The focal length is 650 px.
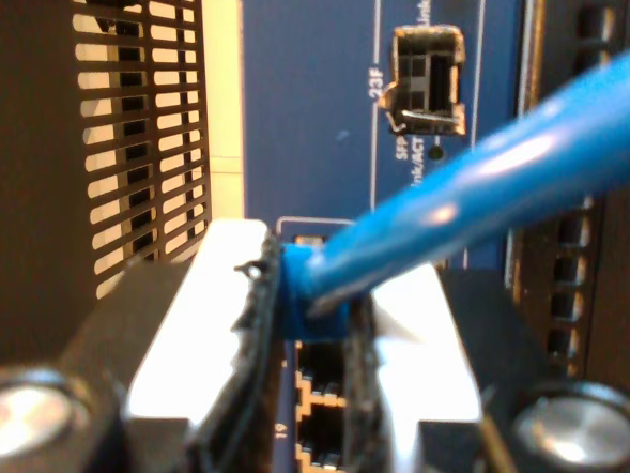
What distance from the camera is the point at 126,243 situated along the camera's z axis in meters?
0.39

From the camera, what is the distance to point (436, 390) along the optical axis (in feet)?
0.23

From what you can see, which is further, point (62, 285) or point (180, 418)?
point (62, 285)

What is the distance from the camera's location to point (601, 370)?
0.10m

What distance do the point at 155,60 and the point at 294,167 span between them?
35.0 centimetres

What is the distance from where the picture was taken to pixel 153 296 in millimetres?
86

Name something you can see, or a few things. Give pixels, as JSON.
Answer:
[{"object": "cable", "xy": [486, 199]}]

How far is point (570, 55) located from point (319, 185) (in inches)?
1.66

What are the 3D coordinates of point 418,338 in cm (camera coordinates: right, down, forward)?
(1.2, 1.2, 7.8)

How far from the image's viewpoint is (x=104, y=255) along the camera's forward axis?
0.36m

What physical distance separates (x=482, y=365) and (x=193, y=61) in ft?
1.47

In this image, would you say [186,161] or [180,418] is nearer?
[180,418]

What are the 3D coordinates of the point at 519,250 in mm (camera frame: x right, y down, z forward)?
(31, 2, 97)

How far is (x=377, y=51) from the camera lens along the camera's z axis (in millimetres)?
99

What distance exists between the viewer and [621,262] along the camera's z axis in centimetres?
9.2

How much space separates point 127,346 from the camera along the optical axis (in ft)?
0.25

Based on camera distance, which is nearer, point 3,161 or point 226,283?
point 226,283
